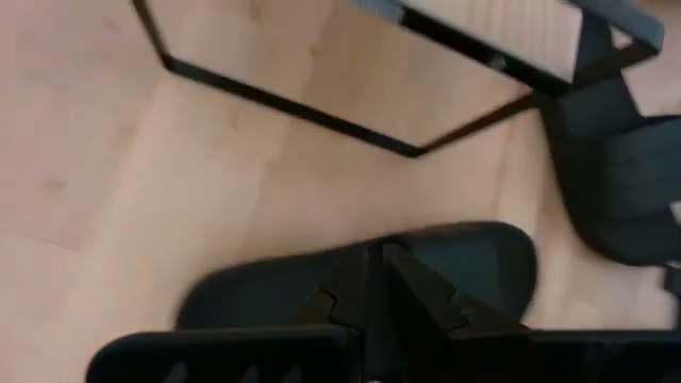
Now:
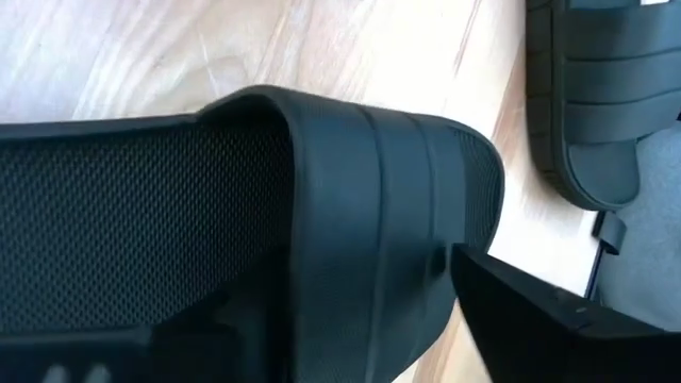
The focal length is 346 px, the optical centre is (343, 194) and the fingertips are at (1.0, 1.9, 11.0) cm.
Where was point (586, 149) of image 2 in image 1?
[618, 223]
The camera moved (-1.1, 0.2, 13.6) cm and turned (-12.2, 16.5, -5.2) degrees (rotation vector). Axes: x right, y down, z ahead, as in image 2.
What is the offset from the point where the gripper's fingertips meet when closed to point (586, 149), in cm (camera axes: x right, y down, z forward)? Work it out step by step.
Match in image 1: (618, 223)
Lens distortion: small
Without the rotation = (618, 223) rotated by (12.2, -16.5, 5.2) degrees = (482, 167)
Disparity in x = 482 - 586 = -104 px
Pixels from centre = 482 - 343 = 139 px
Depth = (focal length * move right - pixels from centre * move ahead) / disparity = (346 * (-1.1) - 139 * 13.6) / (-104) = (-380.6 - 1890.4) / (-104) = -2271 / (-104) = 21.8 cm
Right of the camera ~ 15.6 cm
Down from the camera ~ -2.9 cm
Offset = (right, down, depth) - fingertips = (15.6, -2.9, 21.8) - (1.0, 1.9, 11.0) = (14.6, -4.8, 10.8) cm
Between the fingers? no
